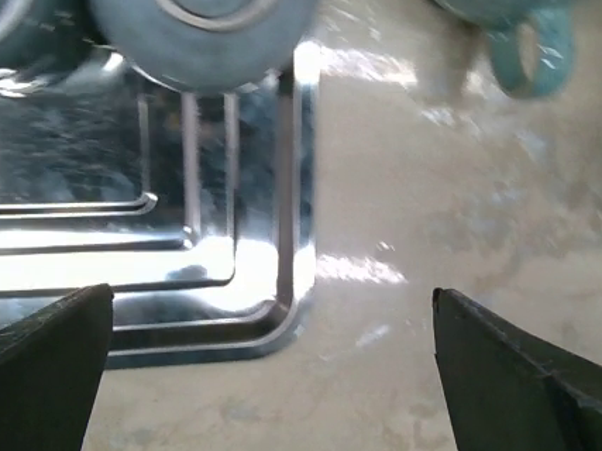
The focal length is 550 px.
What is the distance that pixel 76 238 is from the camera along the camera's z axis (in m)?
0.290

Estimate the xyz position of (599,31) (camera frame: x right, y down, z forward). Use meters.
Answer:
(0.178, -0.116, 0.322)

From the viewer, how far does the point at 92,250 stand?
293 millimetres

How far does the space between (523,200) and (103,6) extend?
0.848 feet

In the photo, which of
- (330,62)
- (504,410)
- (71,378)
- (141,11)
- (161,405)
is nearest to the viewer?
(504,410)

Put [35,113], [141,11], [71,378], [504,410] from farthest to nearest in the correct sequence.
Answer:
[35,113]
[141,11]
[71,378]
[504,410]

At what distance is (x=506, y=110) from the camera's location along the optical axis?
321 mm

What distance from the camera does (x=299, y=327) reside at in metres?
0.324

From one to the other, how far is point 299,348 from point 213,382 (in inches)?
2.11

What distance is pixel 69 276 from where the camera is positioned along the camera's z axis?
0.293m

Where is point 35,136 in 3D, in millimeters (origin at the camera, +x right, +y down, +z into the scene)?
(-134, -45, 275)

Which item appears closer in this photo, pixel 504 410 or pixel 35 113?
pixel 504 410

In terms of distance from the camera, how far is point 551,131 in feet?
1.082

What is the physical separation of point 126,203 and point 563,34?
22.8 centimetres

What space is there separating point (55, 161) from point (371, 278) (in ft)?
0.609

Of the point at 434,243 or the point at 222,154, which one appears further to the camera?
the point at 434,243

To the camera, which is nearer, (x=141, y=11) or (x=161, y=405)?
(x=141, y=11)

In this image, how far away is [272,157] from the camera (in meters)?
0.300

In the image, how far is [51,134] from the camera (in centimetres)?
27.7

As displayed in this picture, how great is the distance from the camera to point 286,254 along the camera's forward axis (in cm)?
31.0

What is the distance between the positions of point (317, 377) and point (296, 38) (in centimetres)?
20.3

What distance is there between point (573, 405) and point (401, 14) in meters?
0.263

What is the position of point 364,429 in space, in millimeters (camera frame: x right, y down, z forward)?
(40, 128, 349)
